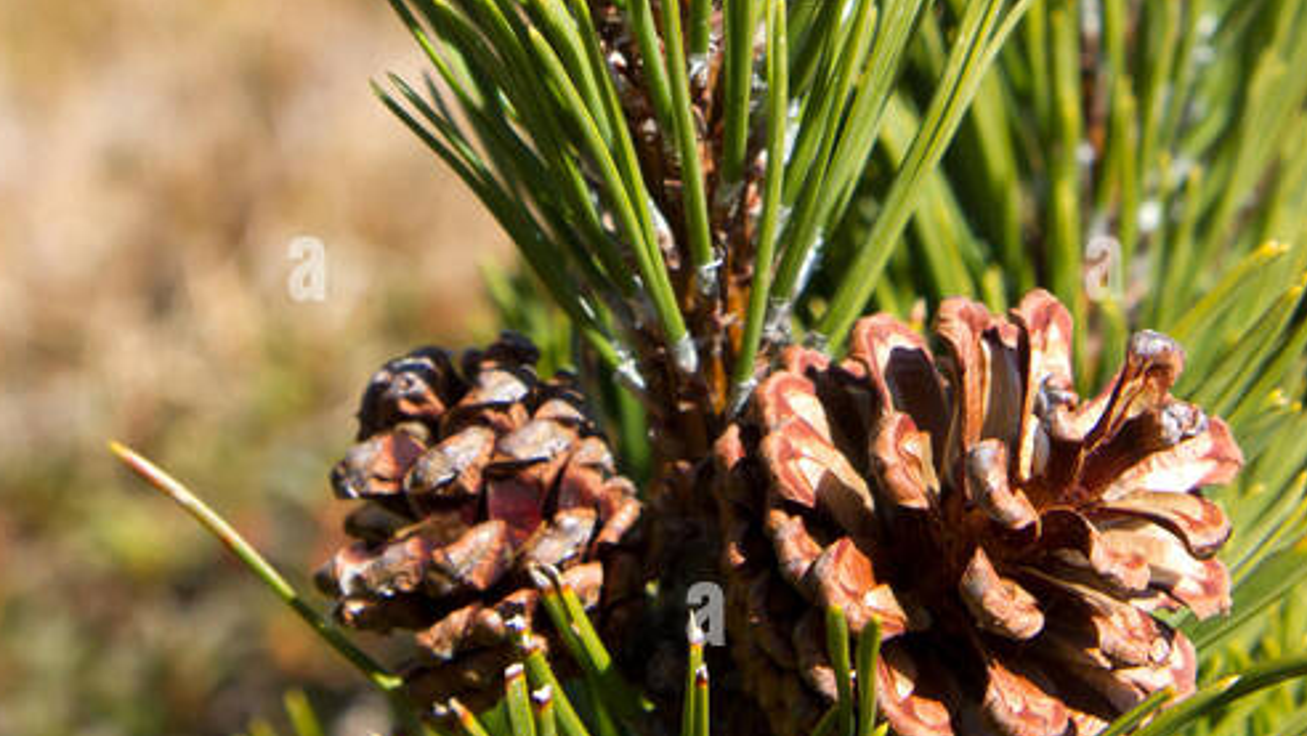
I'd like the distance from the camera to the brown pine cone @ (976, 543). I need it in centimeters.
22.0 cm or so.

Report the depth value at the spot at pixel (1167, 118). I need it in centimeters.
It's roughly 30.6 cm from the lens.

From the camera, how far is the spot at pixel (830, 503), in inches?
Looks like 8.8 in.

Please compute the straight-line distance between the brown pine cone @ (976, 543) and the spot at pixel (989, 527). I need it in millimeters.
Straight line: 3 mm.

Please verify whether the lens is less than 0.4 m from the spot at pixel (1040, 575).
yes

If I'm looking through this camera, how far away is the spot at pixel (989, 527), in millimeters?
The depth is 219 mm.

